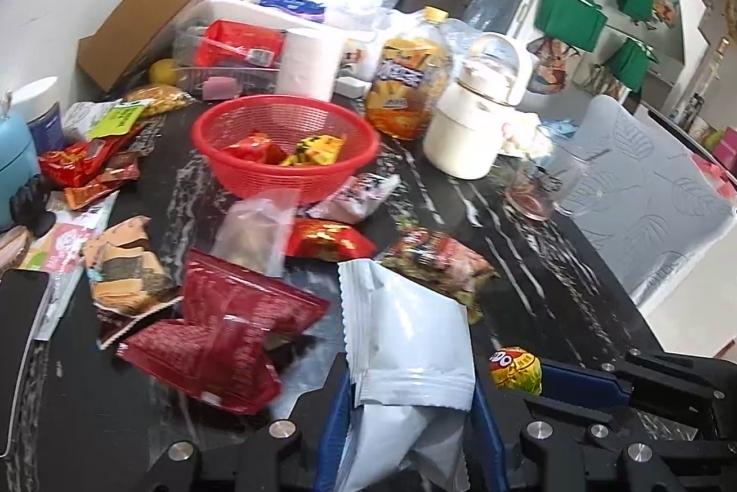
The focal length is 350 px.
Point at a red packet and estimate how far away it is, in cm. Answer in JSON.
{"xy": [313, 238], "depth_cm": 25.1}
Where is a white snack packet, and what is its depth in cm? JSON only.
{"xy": [407, 335], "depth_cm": 10.1}
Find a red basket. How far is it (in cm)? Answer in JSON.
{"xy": [288, 119], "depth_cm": 35.6}
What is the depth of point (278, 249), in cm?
22.2
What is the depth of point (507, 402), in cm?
8.9
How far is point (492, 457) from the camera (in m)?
0.07
